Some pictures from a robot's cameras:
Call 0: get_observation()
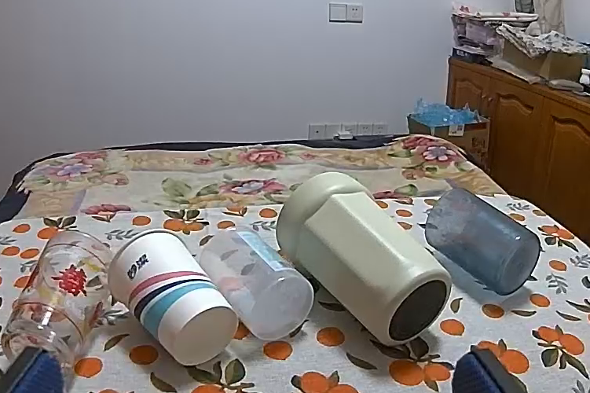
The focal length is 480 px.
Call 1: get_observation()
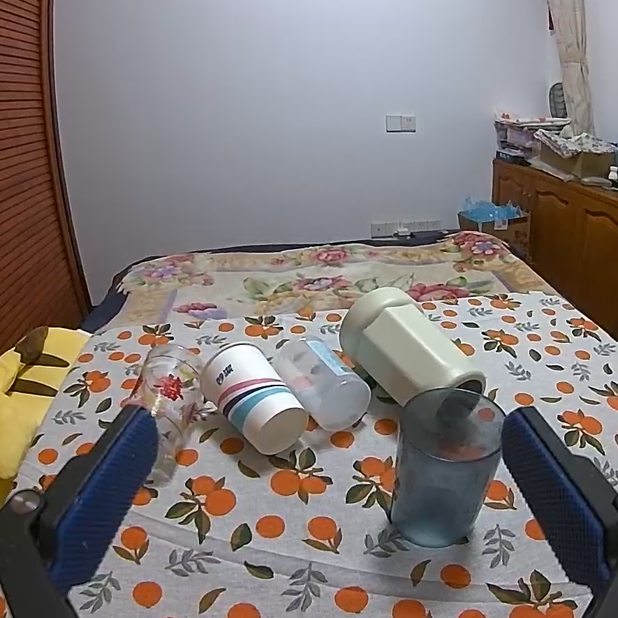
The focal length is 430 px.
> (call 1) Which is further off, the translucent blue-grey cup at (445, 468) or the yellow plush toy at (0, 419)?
The yellow plush toy is farther.
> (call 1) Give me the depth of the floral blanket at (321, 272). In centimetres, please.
It's 140.4 centimeters away.
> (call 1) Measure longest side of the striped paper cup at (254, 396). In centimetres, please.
That's around 10.3 centimeters.
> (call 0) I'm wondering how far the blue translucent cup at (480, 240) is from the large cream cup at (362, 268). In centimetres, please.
Close to 13.8 centimeters.
